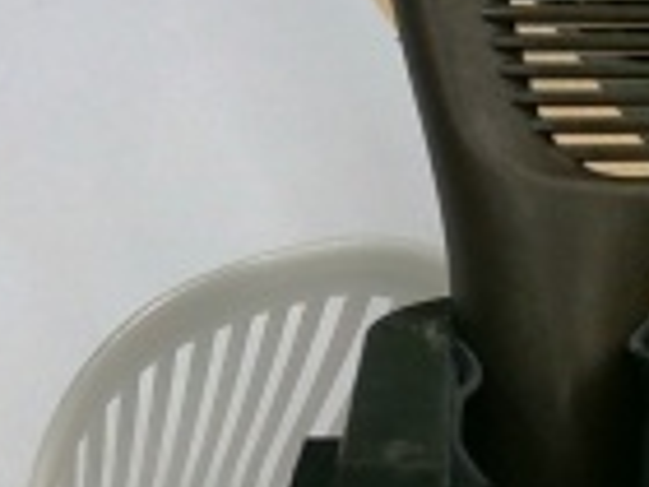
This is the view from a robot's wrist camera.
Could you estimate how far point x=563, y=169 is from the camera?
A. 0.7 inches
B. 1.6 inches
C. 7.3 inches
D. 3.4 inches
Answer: D
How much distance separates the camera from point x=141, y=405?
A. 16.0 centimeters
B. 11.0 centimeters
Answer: A
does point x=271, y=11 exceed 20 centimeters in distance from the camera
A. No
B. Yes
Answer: B
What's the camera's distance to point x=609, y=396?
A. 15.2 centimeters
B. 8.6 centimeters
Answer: B
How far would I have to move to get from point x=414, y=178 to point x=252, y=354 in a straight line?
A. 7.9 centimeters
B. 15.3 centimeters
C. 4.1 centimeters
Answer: B
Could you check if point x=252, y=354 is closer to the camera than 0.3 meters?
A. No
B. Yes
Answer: B
